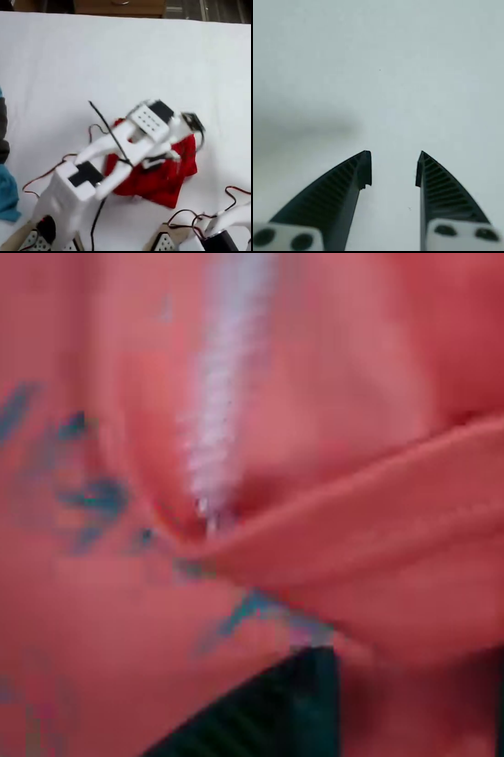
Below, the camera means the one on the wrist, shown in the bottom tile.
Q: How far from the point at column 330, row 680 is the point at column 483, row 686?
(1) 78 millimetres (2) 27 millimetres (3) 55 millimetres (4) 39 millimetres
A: 2
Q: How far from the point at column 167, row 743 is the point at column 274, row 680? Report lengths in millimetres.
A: 20 millimetres
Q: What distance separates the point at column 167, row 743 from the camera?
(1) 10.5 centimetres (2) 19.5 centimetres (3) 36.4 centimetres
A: 1
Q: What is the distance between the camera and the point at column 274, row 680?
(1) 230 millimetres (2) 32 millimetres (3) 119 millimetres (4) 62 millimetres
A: 3
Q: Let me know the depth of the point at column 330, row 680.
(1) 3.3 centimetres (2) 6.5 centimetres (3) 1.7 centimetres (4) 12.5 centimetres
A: 4
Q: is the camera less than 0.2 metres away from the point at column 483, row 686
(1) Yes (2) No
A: 1
